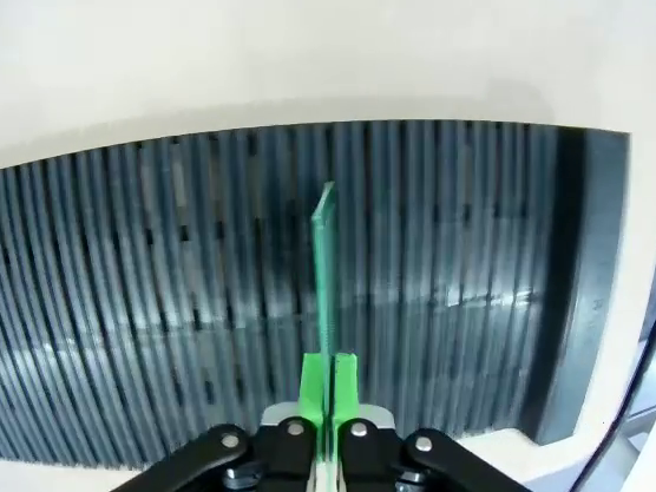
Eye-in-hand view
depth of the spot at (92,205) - 16.5 cm
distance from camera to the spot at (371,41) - 18.2 cm
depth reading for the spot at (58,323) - 17.6 cm
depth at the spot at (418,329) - 20.0 cm
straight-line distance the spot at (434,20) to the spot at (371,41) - 3.5 cm
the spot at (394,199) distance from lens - 18.1 cm
